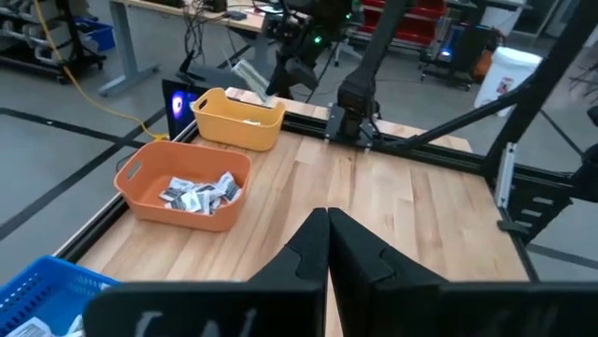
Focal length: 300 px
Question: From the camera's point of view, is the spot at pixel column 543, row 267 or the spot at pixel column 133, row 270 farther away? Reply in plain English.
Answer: I think the spot at pixel column 543, row 267.

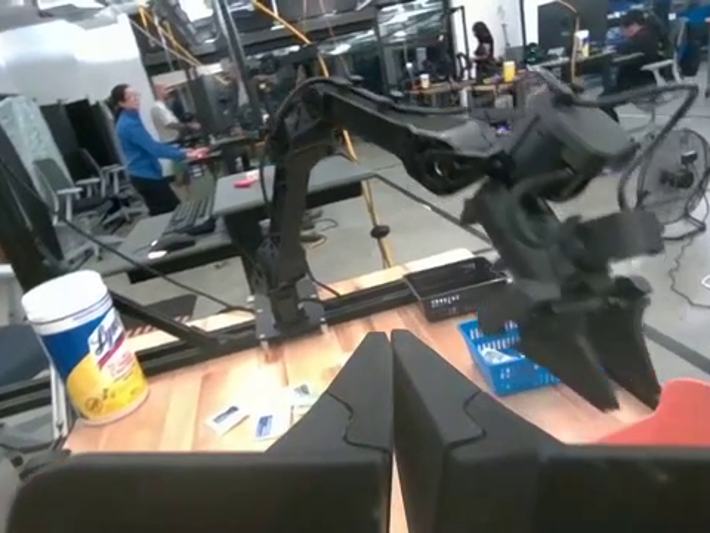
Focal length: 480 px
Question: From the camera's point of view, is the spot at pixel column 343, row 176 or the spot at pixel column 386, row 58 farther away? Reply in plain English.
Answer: I think the spot at pixel column 386, row 58.

